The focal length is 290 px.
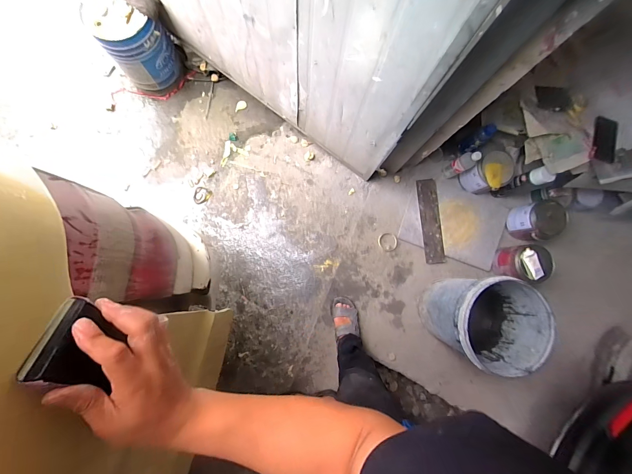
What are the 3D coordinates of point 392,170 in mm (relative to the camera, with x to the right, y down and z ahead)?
(348, -304, 1333)

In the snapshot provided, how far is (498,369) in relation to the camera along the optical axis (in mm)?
1013

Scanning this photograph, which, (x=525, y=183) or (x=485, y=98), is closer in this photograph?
(x=485, y=98)

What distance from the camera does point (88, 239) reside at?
37.1 cm

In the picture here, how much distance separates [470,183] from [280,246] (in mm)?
910

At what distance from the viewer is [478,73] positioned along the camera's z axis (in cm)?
68.2

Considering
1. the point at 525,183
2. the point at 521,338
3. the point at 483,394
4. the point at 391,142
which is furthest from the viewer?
the point at 483,394

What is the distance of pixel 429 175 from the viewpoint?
1.38 metres

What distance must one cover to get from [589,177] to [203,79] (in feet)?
5.76

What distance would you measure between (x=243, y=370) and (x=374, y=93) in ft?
3.84

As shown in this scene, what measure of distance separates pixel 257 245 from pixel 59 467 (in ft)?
3.58

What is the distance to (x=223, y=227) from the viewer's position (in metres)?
1.39

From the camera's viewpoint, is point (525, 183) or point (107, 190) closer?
point (525, 183)

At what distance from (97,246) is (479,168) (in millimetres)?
1361

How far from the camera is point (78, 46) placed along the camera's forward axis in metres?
1.55

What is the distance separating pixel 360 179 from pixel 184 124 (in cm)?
92.7

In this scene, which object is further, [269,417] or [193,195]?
[193,195]

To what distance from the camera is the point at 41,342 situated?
0.24 m

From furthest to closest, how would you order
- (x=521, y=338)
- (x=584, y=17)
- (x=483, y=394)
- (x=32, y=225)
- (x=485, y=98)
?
(x=483, y=394), (x=521, y=338), (x=485, y=98), (x=584, y=17), (x=32, y=225)

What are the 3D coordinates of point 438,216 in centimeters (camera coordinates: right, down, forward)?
(57.2, -9.3, 136.4)

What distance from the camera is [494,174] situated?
1237mm

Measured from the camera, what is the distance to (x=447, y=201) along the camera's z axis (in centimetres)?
138.6

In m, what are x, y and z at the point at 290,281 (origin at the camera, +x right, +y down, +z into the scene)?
(-0.112, 0.197, 1.299)
